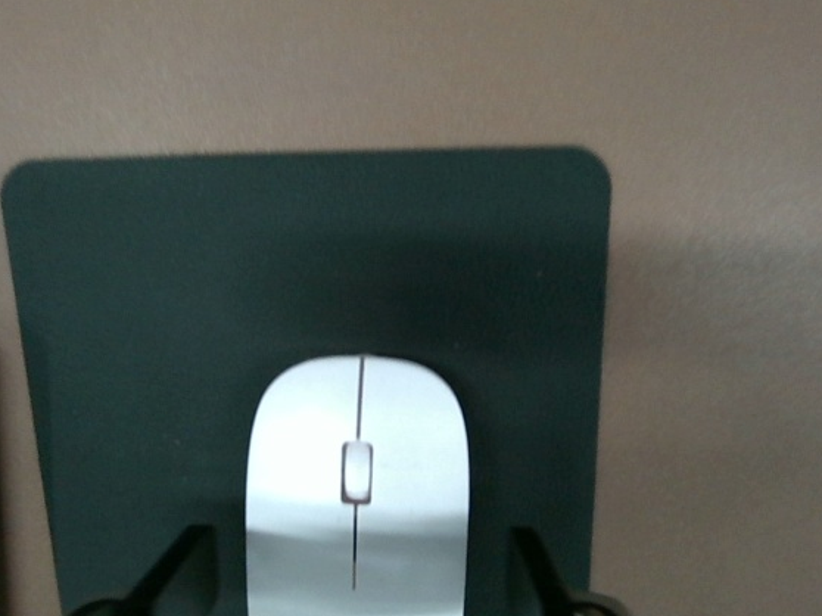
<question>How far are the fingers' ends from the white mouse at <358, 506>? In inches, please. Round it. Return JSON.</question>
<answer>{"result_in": 1}</answer>
